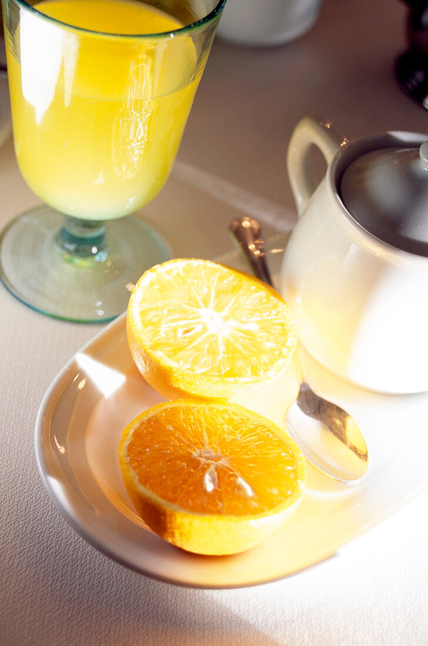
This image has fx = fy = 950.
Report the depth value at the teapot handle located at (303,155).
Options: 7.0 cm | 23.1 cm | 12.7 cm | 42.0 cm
42.0 cm

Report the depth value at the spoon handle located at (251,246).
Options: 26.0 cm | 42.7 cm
42.7 cm

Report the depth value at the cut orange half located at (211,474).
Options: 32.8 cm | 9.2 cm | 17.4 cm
32.8 cm

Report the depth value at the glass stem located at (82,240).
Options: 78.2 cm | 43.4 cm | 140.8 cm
43.4 cm

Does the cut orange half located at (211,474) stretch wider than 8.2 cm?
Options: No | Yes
No

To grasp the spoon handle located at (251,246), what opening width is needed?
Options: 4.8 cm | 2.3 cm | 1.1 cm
1.1 cm

